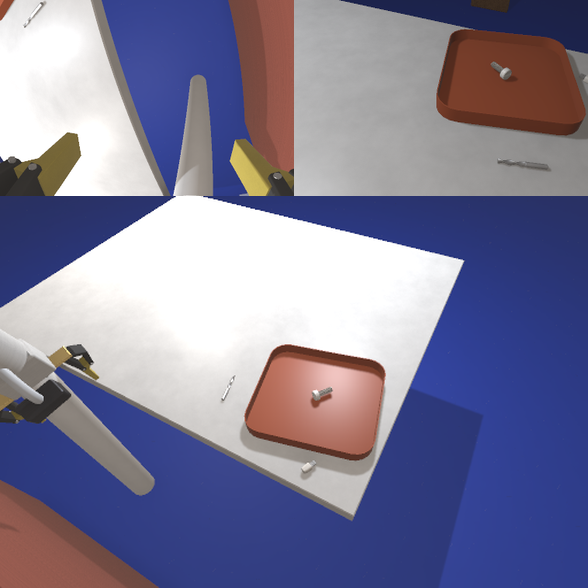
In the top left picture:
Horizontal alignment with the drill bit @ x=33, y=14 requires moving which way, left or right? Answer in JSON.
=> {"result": "left"}
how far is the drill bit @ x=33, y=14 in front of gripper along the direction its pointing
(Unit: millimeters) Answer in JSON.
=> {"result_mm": 157}
